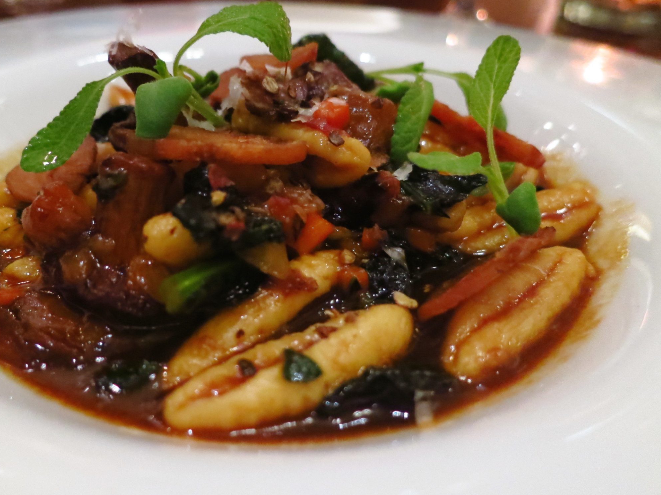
Question: Along the viewing direction, how far away is the julienned carrot at (486,273)?
Answer: 181 millimetres.

Question: Distance, the dark leafy green at (385,392) to the julienned carrot at (486,273)?
Answer: 36 millimetres.

